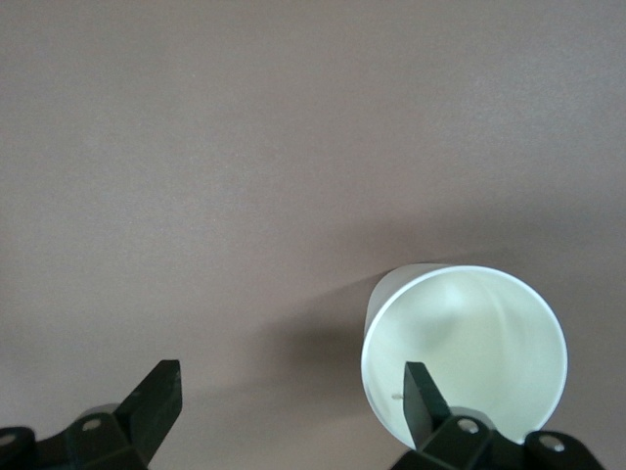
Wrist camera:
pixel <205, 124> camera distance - 22.4 cm
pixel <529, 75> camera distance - 21.5 cm
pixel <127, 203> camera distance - 22.9 cm
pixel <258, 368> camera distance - 23.2 cm
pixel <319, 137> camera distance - 22.2 cm
